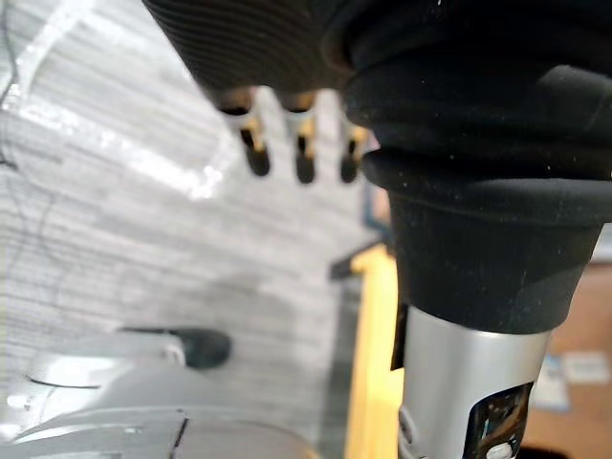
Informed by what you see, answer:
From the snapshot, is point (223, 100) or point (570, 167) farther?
point (223, 100)

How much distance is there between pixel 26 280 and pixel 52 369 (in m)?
0.335

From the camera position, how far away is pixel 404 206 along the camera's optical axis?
0.061m

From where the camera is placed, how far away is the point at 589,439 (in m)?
0.310

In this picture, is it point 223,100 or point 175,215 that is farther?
point 175,215

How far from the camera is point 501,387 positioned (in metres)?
0.061

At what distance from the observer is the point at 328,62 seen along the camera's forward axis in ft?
0.241

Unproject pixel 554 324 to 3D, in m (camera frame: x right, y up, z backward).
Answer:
(0.048, -0.017, -0.058)

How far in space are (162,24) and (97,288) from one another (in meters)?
0.520

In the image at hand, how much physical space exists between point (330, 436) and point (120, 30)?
0.942 meters

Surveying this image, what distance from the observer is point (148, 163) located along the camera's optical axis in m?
0.554

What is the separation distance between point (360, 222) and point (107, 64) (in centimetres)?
64.7

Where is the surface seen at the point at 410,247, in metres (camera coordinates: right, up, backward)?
(0.021, -0.002, -0.063)

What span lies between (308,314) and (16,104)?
2.118 ft

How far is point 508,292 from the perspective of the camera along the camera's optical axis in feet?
0.181

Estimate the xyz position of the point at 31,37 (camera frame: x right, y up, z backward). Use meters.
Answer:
(-0.525, 0.370, -0.515)

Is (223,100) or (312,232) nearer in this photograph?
(223,100)

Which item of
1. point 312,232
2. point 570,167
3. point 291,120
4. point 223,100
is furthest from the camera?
point 312,232

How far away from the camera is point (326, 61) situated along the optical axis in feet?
0.244

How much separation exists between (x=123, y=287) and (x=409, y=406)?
53.4 centimetres

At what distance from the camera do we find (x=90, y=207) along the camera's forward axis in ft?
1.605

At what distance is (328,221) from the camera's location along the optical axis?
735 millimetres

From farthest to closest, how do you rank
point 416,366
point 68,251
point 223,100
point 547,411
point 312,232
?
point 312,232, point 68,251, point 547,411, point 223,100, point 416,366
